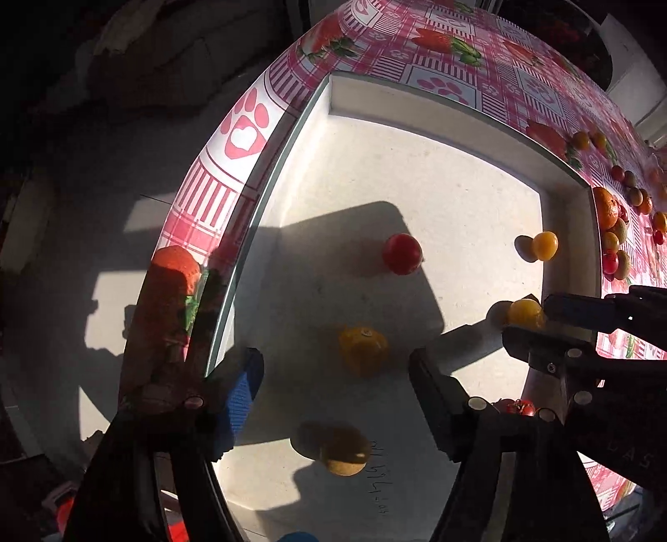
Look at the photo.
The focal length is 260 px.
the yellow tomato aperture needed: 1 inch
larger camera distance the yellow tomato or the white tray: The white tray
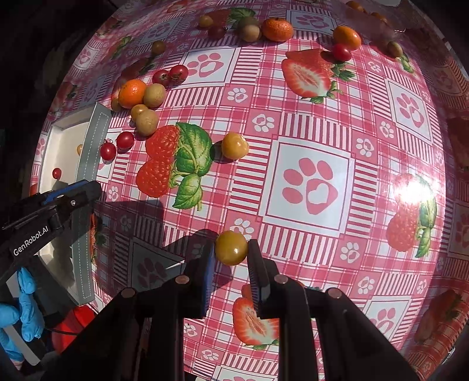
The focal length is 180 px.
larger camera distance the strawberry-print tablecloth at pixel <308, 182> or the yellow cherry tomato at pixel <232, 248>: The strawberry-print tablecloth
